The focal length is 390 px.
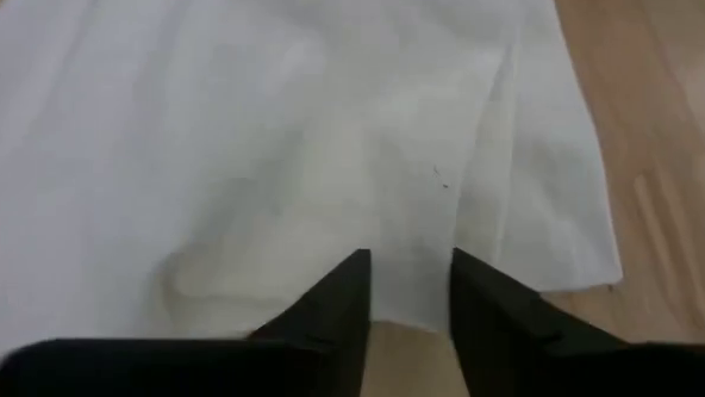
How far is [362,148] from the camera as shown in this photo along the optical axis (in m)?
0.128

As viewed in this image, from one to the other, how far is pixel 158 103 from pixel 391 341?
0.379 ft

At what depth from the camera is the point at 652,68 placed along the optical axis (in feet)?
0.391

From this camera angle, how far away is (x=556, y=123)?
0.393 ft

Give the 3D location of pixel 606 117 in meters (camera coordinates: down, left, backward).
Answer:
(-0.026, -0.080, -0.118)

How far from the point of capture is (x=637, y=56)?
121 mm

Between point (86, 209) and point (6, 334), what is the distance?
48 millimetres

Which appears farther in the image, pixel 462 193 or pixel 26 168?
pixel 26 168

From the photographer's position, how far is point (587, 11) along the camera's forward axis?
12.6 centimetres

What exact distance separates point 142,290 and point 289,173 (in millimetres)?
62

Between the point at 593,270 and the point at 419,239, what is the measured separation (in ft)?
0.169

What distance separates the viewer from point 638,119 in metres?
0.117

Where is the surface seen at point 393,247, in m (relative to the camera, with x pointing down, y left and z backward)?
(0.015, -0.013, -0.120)

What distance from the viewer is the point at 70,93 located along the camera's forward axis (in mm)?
148

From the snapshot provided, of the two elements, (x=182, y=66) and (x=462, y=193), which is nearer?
(x=462, y=193)

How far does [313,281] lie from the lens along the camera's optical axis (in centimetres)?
12.2

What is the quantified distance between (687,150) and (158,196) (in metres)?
0.170

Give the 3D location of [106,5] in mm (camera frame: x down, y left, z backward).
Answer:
(-74, 95, -151)

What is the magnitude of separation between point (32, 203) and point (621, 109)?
20.3 cm

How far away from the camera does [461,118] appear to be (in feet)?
0.410
